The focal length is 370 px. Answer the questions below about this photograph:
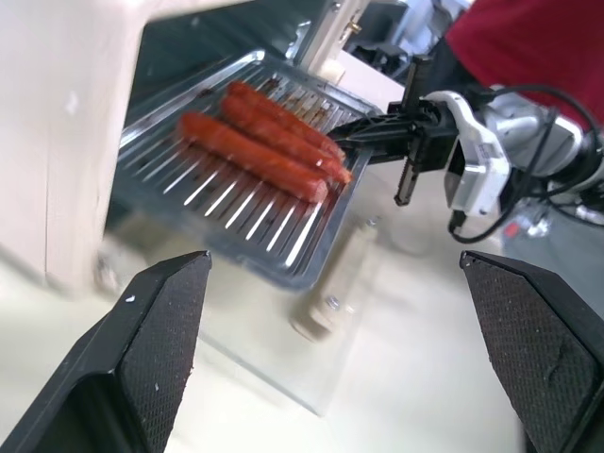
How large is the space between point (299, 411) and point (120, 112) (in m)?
0.188

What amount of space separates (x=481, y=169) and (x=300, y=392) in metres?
0.191

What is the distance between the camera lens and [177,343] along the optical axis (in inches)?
3.08

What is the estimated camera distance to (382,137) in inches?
11.63

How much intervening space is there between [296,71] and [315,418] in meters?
0.305

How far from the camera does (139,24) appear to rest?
112 millimetres

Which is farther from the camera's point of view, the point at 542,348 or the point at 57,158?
the point at 57,158

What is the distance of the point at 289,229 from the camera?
227mm

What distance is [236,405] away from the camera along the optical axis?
0.210m

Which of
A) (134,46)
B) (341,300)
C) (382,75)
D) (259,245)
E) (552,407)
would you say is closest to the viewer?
(552,407)

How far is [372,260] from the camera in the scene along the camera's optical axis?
13.12 inches

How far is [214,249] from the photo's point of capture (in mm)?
199

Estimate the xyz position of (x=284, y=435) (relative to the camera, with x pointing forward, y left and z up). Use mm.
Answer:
(210, 10, -118)

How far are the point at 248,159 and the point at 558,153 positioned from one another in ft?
0.938

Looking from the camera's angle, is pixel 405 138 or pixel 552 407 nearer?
pixel 552 407

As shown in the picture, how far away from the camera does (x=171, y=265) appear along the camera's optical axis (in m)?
0.087

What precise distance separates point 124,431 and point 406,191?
30.5 cm

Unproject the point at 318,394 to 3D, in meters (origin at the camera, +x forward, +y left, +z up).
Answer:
(0.234, -0.010, -0.105)

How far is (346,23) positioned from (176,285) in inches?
14.56

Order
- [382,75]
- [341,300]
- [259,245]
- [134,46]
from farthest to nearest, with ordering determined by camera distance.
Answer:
[382,75]
[341,300]
[259,245]
[134,46]

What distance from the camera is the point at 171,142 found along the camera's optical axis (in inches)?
9.50

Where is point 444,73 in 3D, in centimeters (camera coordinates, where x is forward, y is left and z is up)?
(73.5, -28.3, 30.8)

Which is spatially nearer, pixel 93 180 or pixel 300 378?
pixel 93 180
